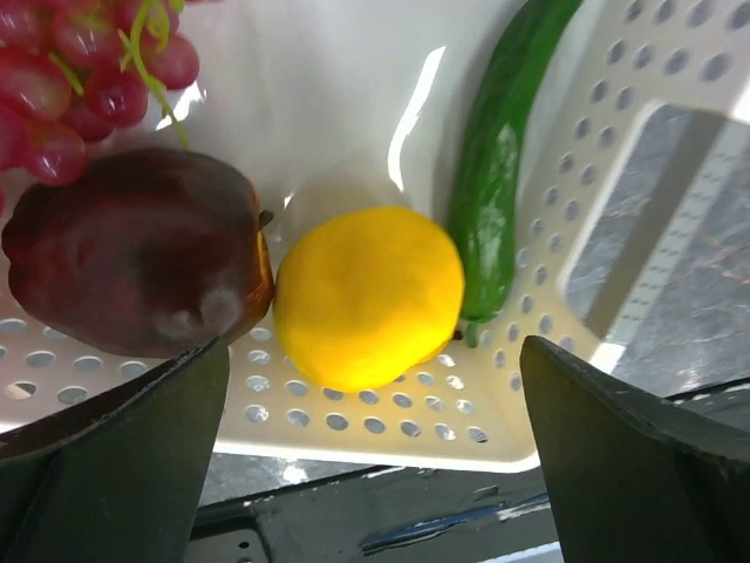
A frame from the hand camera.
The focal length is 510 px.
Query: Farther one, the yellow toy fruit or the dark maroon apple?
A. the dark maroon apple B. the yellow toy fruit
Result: B
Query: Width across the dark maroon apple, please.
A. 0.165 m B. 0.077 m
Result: B
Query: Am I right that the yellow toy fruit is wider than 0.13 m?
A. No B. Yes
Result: A
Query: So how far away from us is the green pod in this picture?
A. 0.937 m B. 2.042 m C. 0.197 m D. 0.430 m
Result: C
